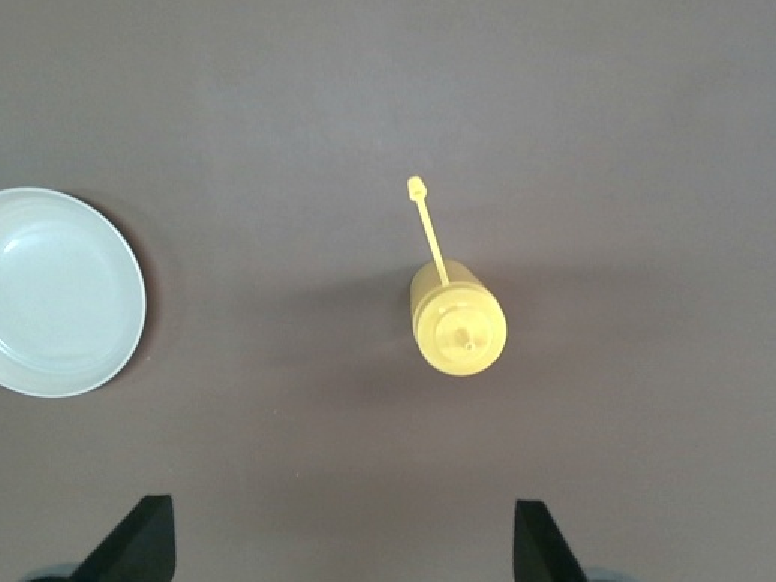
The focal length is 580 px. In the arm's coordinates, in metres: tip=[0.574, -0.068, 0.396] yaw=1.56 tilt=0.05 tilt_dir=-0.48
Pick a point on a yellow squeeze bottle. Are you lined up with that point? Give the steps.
Yellow squeeze bottle: at (459, 315)
Going straight down, the gripper lands at: (381, 298)
Gap right in the image ≈ 0.055 m
Gap up in the image ≈ 0.015 m, ignoring height (the point only appears below the landing spot because of the viewpoint)
Image right, in the arm's axes = (cos(yaw), sin(yaw)) = (cos(1.56), sin(1.56)) = (0.011, 1.000)
Image up, in the arm's axes = (-sin(yaw), cos(yaw)) = (-1.000, 0.011)
Move = gap right · image right + gap up · image up = 0.055 · (0.011, 1.000) + 0.015 · (-1.000, 0.011) = (-0.014, 0.055) m
Goal = tip + move = (0.574, -0.068) + (-0.014, 0.055) = (0.560, -0.013) m
Length of the move = √((-0.014)² + 0.055²) = 0.057 m
Lined up (within 0.02 m)? 0.057 ≥ 0.02, so no
